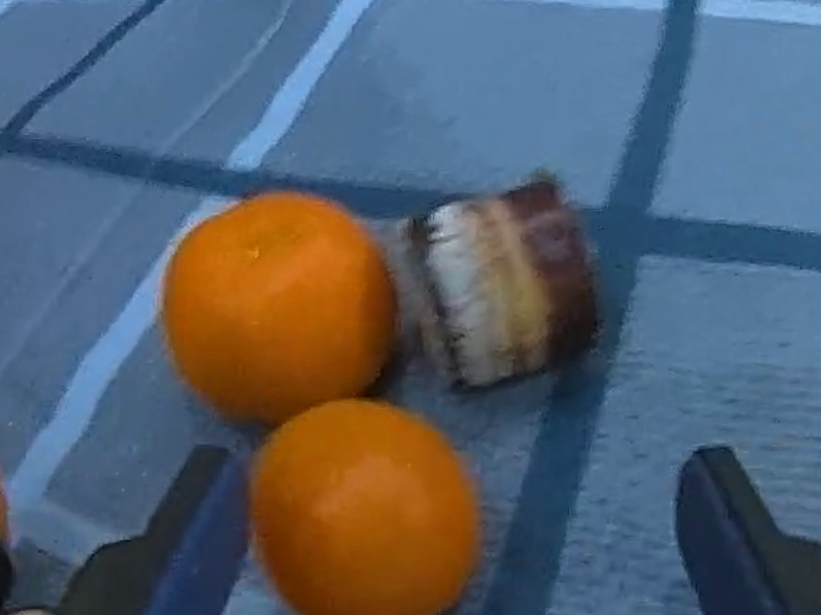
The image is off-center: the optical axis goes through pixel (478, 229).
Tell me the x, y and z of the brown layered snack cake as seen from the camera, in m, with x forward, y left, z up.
(0.148, -0.008, -0.004)
